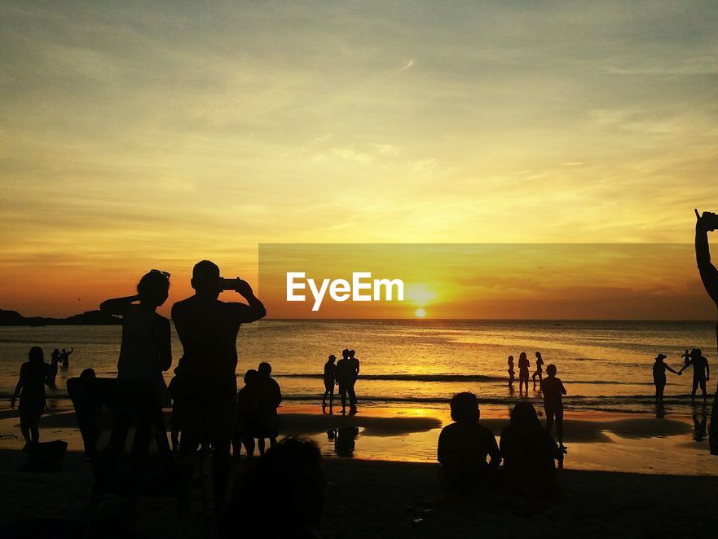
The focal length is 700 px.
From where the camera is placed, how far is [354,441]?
53.1ft

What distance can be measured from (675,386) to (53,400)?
28.0 metres

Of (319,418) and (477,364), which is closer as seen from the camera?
(319,418)

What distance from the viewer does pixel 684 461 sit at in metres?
13.5

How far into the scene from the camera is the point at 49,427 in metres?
20.2

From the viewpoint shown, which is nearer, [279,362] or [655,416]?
[655,416]

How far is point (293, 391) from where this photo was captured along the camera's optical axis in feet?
106

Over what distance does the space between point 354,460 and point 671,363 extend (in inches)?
1921

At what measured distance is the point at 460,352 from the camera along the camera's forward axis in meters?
67.9

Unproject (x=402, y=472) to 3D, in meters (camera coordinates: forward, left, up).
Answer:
(10.64, -0.67, -3.14)

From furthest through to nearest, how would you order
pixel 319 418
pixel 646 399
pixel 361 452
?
pixel 646 399
pixel 319 418
pixel 361 452

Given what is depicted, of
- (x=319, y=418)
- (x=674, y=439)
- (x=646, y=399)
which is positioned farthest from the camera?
(x=646, y=399)

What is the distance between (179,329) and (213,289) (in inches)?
19.5

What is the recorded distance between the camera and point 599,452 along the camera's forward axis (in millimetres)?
14774

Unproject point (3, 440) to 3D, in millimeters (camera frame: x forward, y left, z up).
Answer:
(16279, 7981, -3870)

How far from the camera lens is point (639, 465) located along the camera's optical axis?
13069mm

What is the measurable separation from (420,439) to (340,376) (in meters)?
5.76

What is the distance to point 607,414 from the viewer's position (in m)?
23.1

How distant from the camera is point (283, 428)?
64.8ft

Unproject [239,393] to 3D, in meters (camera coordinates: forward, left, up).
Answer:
(11.09, 1.88, -1.96)

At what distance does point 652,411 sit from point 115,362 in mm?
43659

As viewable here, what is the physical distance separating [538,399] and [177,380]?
79.3ft
